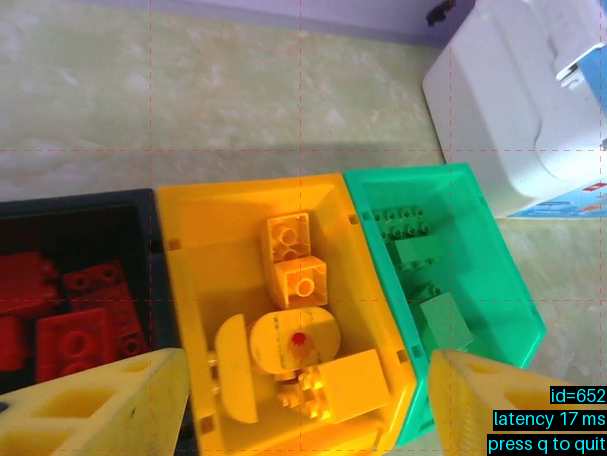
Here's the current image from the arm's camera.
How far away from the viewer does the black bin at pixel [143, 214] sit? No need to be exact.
approximately 20 centimetres
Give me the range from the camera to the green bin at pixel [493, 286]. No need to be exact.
approximately 29 centimetres
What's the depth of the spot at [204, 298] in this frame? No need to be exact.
approximately 26 centimetres
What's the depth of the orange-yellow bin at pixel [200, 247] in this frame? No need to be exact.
approximately 27 centimetres
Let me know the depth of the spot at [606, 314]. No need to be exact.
approximately 41 centimetres
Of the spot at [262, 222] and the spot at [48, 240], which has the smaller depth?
the spot at [48, 240]
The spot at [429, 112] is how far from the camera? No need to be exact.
approximately 44 centimetres
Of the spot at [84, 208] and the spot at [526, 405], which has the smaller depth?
the spot at [526, 405]
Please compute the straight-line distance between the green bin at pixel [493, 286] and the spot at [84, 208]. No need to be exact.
approximately 28 centimetres
